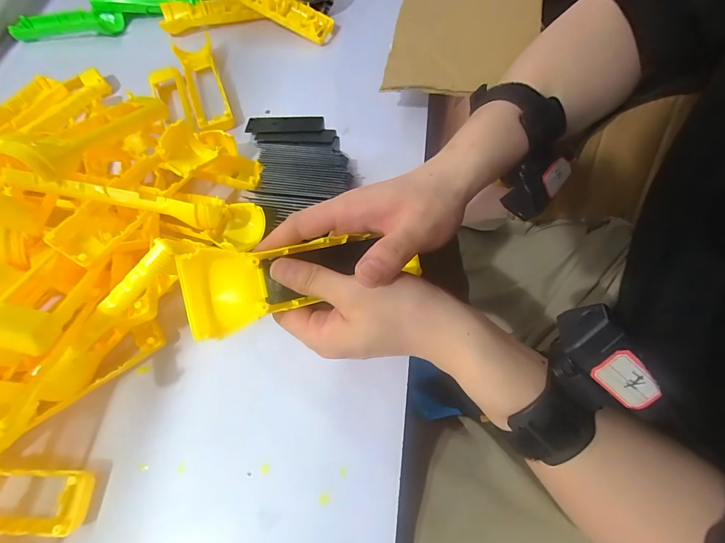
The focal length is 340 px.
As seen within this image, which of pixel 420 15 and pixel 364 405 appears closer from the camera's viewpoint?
pixel 364 405

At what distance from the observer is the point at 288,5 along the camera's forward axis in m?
0.480

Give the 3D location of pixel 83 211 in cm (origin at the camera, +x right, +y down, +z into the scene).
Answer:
(-24.1, -5.2, 29.5)

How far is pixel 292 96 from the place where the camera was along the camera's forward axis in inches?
17.63

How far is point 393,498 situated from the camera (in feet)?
0.847

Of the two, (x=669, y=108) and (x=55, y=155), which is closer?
(x=55, y=155)

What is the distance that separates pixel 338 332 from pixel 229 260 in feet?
0.255

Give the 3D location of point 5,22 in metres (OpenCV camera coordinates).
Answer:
(-0.541, -0.378, 0.520)

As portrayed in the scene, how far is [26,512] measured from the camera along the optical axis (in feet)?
0.885

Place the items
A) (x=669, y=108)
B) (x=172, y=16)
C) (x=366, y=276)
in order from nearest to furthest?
(x=366, y=276) → (x=669, y=108) → (x=172, y=16)

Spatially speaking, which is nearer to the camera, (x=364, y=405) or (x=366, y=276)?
(x=366, y=276)

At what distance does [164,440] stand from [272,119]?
1.185ft

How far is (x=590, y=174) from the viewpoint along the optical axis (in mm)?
352

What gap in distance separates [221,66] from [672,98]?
1.666ft

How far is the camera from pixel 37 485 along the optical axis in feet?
0.921

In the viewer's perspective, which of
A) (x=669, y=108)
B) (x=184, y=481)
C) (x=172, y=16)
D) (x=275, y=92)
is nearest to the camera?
(x=184, y=481)

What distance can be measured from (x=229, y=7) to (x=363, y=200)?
0.477m

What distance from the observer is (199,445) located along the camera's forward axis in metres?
0.279

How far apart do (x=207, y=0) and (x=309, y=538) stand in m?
0.669

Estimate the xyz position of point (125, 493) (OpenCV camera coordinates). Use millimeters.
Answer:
(-188, 176, 271)

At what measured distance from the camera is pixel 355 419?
281 millimetres

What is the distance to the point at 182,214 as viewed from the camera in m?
0.301

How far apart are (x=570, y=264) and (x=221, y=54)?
1.714 feet
